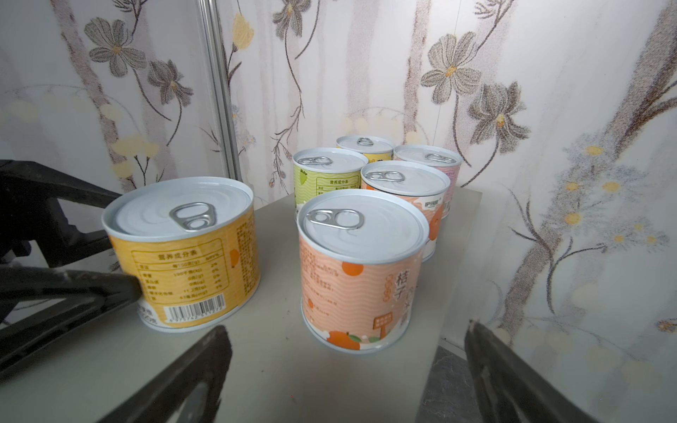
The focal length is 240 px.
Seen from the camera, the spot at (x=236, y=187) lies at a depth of 16.8 cm.
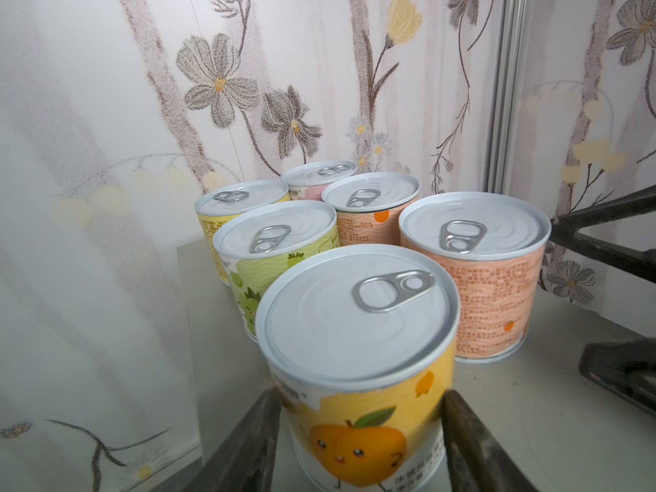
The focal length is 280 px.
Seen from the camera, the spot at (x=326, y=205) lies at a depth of 19.0 cm.
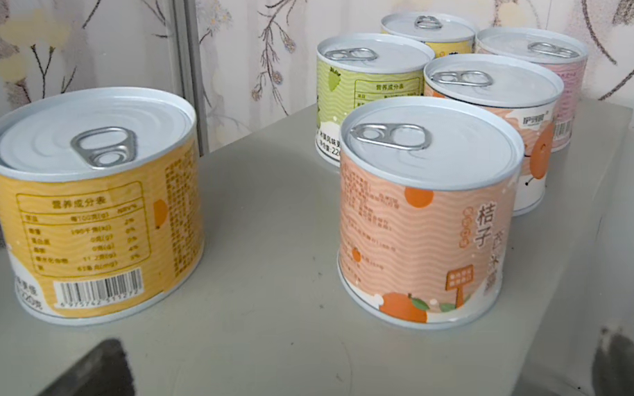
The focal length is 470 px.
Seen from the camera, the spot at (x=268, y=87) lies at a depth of 77.4 cm.
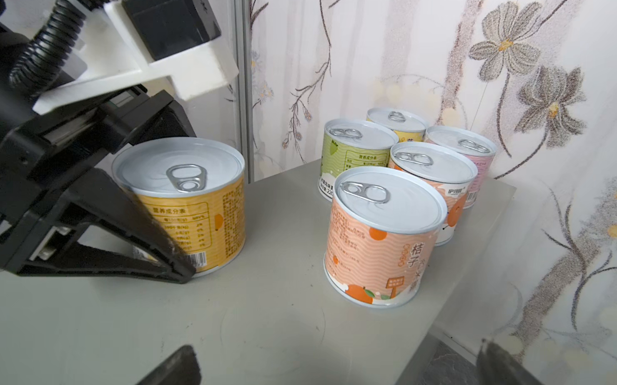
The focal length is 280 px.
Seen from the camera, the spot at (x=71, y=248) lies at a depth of 16.8 cm.
